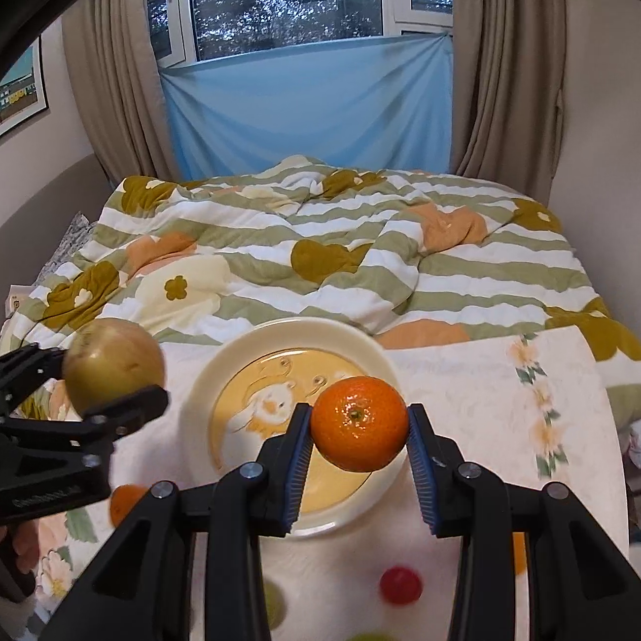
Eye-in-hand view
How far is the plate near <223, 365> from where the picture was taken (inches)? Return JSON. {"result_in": 11.0}
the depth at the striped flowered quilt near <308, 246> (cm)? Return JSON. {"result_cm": 66.4}
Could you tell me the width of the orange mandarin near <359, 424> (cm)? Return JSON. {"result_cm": 3.6}
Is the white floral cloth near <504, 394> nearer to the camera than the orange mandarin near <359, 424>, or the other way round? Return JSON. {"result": "orange mandarin"}
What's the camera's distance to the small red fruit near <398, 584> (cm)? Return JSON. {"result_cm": 15.6}
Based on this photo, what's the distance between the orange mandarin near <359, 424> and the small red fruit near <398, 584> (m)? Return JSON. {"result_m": 0.153}
